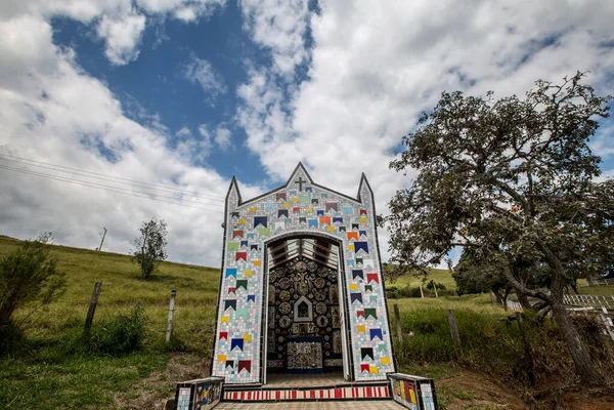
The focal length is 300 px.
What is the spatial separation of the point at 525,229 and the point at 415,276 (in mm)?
3674

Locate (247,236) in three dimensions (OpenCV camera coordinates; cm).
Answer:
(-146, 76, 731)

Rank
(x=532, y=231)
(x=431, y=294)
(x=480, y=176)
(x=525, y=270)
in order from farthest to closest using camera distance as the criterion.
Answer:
(x=431, y=294), (x=525, y=270), (x=480, y=176), (x=532, y=231)

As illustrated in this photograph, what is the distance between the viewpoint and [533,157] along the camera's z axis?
9391 mm

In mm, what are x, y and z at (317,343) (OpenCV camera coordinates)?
(356, 4590, 9930)

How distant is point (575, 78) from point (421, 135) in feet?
14.7

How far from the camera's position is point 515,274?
17.8 m

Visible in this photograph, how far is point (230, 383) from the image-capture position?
606 cm

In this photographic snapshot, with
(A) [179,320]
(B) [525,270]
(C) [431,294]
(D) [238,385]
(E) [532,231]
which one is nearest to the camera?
(D) [238,385]

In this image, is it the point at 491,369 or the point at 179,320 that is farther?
the point at 179,320

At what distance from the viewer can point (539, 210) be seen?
8.78 metres

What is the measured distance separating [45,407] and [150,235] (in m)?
24.3

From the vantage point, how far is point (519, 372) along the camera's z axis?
8.55m

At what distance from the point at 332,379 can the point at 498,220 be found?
6089 mm

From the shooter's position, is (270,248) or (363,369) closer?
(363,369)

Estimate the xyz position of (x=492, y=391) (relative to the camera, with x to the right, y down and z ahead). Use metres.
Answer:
(4.70, 4.70, 7.59)

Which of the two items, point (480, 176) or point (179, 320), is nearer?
point (480, 176)

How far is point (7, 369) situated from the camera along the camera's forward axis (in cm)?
659

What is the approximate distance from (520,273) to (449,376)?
44.0ft

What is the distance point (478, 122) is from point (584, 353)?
7099 mm

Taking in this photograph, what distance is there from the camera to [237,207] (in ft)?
24.9

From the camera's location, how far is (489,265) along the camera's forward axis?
878 centimetres

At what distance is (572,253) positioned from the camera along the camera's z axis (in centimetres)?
844
